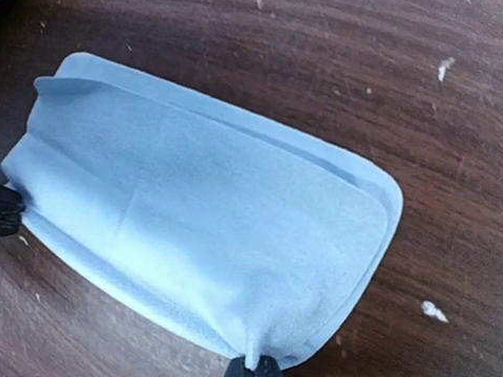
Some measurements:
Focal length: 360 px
The width of the light-blue cloth is 6.9 centimetres.
The depth of the light-blue cloth is 9.9 centimetres.
